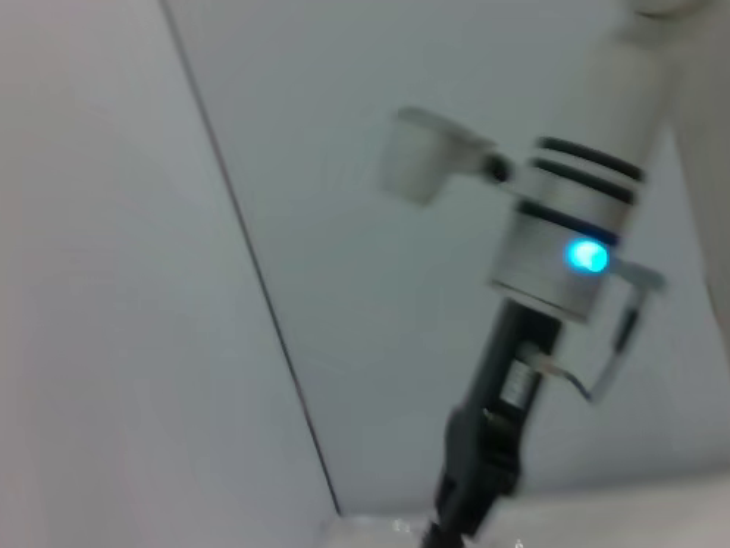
Prompt: Quick one: depth of the spot at (128,196), in cm? Number only.
Response: 67.4

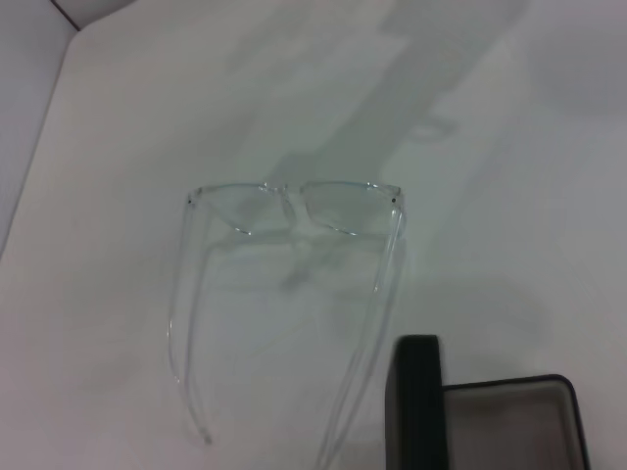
Prompt: Quick one: depth of the spot at (139,26), in cm? Number only.
Response: 60.3

